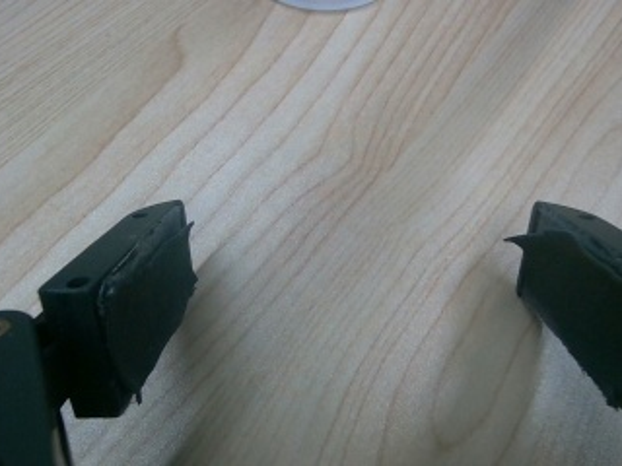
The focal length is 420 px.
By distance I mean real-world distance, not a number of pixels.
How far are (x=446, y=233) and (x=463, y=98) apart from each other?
46 millimetres

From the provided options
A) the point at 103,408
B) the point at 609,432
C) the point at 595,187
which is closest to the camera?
the point at 103,408

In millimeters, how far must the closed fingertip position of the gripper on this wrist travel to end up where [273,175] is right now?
30

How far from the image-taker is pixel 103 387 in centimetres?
6.5

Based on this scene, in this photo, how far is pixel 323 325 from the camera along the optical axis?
0.322 ft

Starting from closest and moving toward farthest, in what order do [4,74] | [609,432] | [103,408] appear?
[103,408], [609,432], [4,74]

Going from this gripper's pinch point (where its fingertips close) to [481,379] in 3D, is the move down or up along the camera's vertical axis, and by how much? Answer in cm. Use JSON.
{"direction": "down", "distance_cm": 3.1}

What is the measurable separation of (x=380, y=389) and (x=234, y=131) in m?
0.080

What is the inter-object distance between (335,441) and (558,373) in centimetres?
5.2

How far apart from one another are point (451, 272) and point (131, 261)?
72 millimetres

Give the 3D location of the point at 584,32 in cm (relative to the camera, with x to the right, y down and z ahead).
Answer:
(9.1, -6.7, 13.6)

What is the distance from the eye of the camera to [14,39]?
13.9 cm

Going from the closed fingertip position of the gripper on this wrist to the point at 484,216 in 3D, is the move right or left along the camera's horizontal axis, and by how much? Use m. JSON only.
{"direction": "right", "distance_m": 0.032}

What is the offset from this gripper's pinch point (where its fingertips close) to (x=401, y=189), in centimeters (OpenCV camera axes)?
(1.1, -1.4, 0.1)

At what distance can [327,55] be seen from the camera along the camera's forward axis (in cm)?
13.3

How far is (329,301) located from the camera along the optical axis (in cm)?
10.0

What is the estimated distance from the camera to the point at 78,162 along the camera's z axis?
11.9 centimetres

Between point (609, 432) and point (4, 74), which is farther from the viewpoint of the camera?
point (4, 74)

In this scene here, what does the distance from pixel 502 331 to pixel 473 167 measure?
45 mm

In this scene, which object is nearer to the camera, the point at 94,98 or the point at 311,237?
the point at 311,237

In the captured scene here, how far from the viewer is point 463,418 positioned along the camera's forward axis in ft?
0.292

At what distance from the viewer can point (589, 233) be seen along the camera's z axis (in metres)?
0.072

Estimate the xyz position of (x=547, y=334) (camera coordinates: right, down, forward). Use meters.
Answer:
(0.055, 0.024, 0.096)

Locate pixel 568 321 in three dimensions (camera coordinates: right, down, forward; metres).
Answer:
(0.047, 0.016, 0.075)

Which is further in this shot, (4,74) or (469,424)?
(4,74)

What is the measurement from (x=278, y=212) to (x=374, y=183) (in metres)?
0.027

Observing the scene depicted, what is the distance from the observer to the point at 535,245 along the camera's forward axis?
83 millimetres
